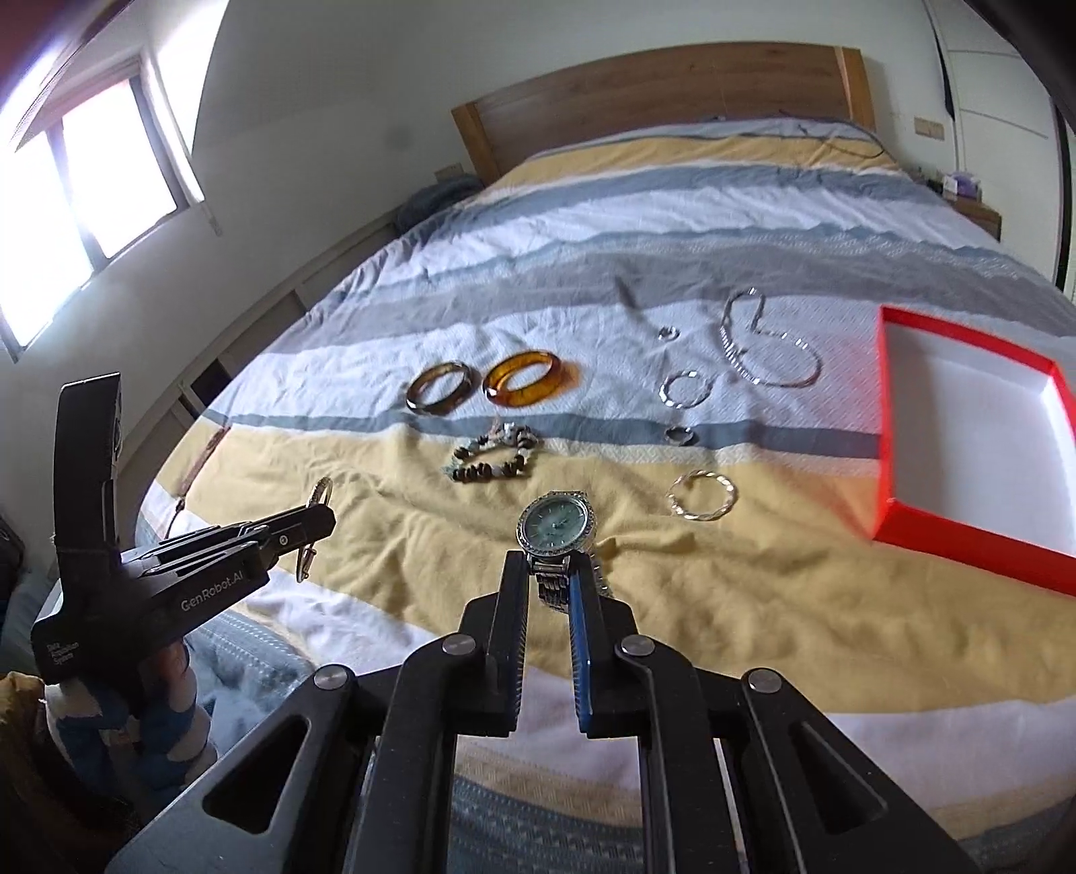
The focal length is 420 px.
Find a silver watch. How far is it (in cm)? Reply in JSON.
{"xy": [555, 526], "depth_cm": 13.6}
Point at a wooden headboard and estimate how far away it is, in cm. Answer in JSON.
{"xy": [510, 134], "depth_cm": 146.8}
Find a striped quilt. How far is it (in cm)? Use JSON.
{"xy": [797, 226], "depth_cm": 46.9}
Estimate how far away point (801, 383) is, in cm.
26.7
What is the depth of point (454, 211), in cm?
128.8
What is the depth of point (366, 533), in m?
0.300
